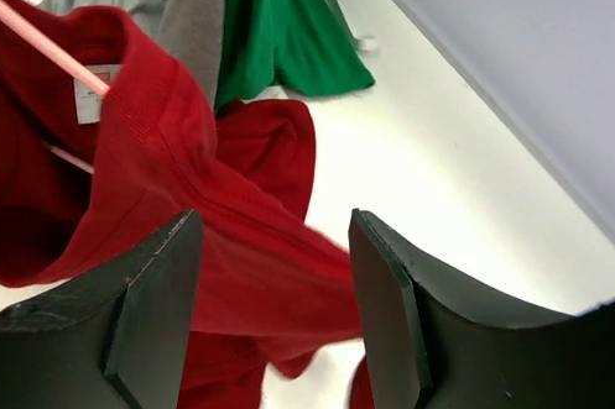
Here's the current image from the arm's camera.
[request] How far must the end effector move forward until its tips are level with the white label at pixel <87, 104>? Reply in plain English.
[reply] 53 millimeters from the fingertips.
[request] Is the gripper more to the left than the white label at pixel <87, 104> is?
[reply] no
